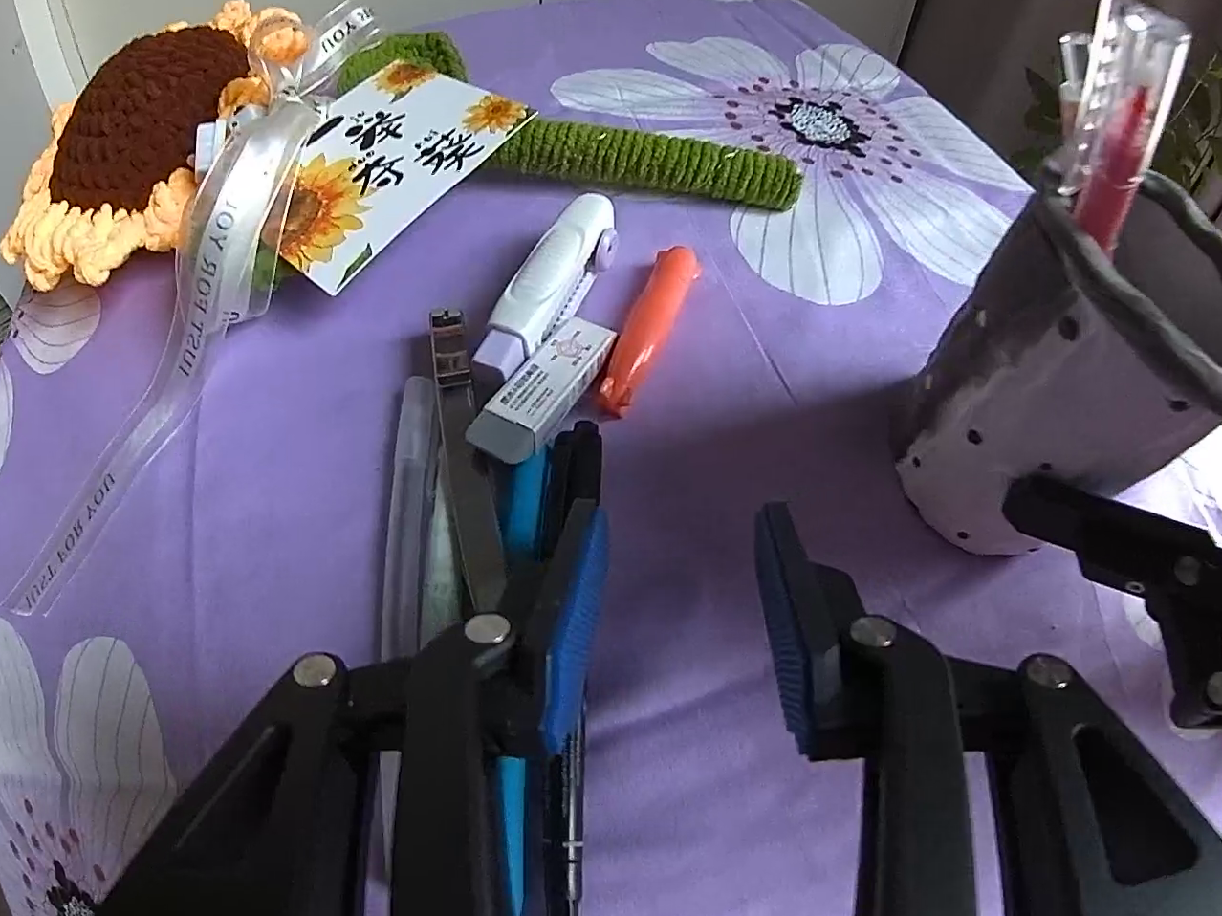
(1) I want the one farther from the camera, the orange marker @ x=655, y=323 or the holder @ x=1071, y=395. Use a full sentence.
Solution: Measured from the camera, the farther of the orange marker @ x=655, y=323 and the holder @ x=1071, y=395 is the orange marker.
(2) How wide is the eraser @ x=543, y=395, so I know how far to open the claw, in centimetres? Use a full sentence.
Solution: The span of the eraser @ x=543, y=395 from edge to edge is 1.8 centimetres.
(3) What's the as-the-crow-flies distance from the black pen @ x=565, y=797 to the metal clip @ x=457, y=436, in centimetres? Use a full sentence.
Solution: The direct distance between the black pen @ x=565, y=797 and the metal clip @ x=457, y=436 works out to 9.4 centimetres.
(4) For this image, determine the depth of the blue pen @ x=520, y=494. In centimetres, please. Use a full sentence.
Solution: From where the picture was taken, the blue pen @ x=520, y=494 is about 14.1 centimetres away.
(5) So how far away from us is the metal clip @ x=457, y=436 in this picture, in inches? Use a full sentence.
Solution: The metal clip @ x=457, y=436 has a depth from the camera of 5.7 inches.
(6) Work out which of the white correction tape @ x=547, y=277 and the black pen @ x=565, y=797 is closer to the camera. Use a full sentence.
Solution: Between the black pen @ x=565, y=797 and the white correction tape @ x=547, y=277, the nearer to the camera turns out to be the black pen.
